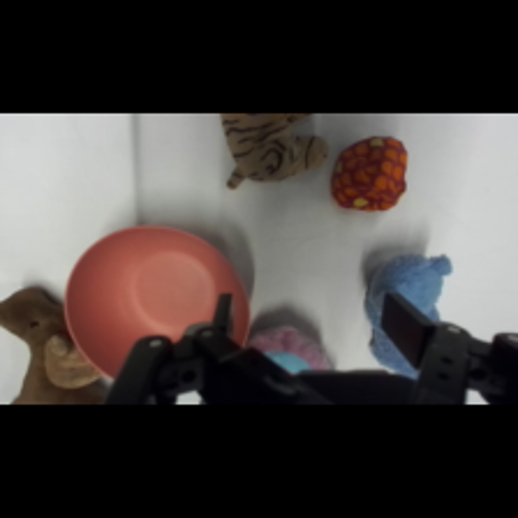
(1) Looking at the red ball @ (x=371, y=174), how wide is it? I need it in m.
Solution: about 0.06 m
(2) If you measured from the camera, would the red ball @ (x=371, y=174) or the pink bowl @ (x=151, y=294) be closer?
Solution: the red ball
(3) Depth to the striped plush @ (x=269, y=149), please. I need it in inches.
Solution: about 9 in
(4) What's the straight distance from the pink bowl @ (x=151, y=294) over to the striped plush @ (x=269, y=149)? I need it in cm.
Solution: about 21 cm
